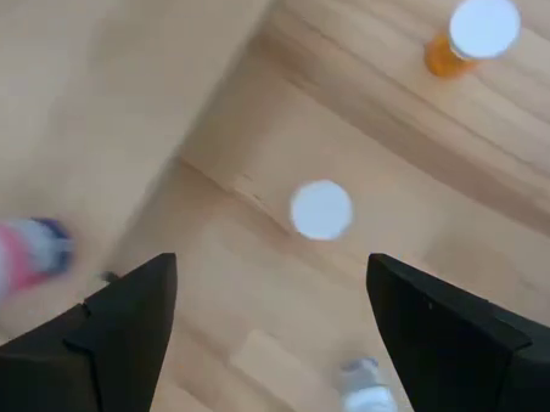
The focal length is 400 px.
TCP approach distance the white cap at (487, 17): 0.20m
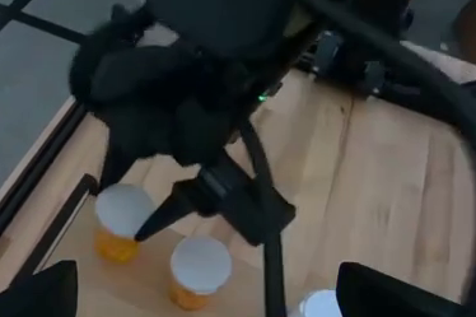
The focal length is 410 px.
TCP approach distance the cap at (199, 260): 0.18m
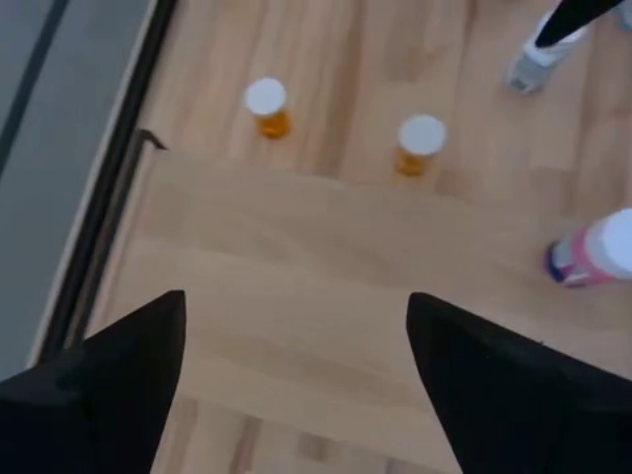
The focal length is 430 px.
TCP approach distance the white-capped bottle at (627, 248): 0.12m
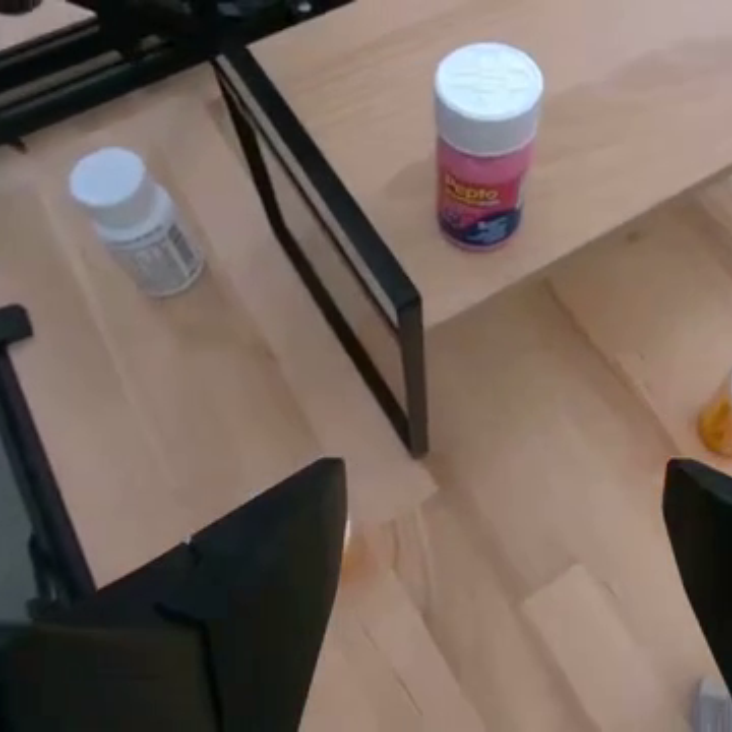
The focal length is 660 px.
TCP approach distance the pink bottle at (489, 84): 0.15m
